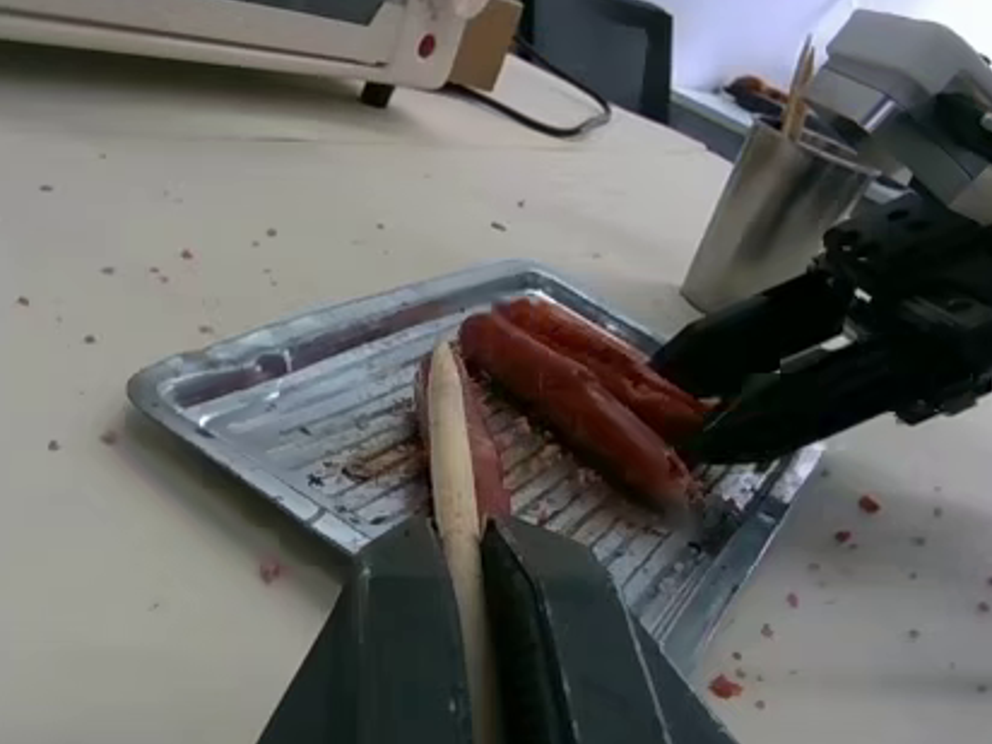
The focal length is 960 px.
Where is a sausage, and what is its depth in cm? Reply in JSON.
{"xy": [557, 386], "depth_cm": 28.0}
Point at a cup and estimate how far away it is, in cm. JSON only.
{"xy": [793, 189], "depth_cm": 42.3}
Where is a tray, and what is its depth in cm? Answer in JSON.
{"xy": [294, 405], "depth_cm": 24.9}
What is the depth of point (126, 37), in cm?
40.6
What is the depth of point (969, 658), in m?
0.267
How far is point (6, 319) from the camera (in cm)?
24.9
